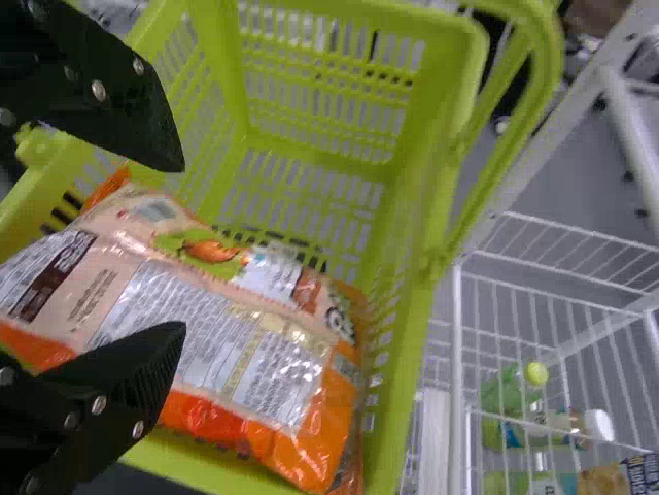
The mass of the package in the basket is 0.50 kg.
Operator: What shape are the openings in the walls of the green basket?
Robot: Narrow, elongated slots
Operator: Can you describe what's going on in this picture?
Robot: A dark two-fingered gripper reaches in from the left over a lime green plastic basket with a printed plastic package inside. To the right is a white wire rack holding a few bottles and other items. The view looks down from above, and a grey floor shows in the background.
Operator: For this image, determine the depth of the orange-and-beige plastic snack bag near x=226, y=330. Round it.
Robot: 21 cm
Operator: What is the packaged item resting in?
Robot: It is resting in a lime green plastic basket with slotted sides.
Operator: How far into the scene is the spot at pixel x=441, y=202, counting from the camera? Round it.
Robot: 22 cm
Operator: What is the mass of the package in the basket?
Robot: 0.50 kg
